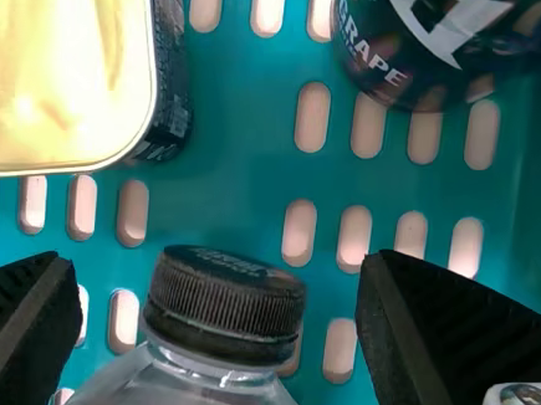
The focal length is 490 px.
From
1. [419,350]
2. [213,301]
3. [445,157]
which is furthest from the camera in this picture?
[445,157]

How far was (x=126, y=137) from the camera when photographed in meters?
0.11

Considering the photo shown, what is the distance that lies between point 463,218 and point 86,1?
0.12 metres

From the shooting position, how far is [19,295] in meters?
0.10

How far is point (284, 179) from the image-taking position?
15.9cm

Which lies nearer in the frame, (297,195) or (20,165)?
(20,165)

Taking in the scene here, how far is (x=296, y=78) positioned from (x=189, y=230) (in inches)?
2.38

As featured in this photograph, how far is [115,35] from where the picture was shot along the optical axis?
0.357ft

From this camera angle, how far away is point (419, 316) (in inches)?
3.76

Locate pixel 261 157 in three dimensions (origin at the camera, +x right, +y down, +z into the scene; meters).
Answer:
(-0.003, -0.015, 0.159)

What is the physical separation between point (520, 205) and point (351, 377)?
0.08 m

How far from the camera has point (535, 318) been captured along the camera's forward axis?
3.63 inches

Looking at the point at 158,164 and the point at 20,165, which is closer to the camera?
the point at 20,165

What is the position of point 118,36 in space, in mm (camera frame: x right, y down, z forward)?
(-34, -37, 109)

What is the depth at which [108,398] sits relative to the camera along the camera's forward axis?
4.27 inches

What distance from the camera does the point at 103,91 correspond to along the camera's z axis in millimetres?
109

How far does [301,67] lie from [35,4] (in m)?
0.08

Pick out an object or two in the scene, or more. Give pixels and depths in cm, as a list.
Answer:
- tin (44, 44): 10.9 cm
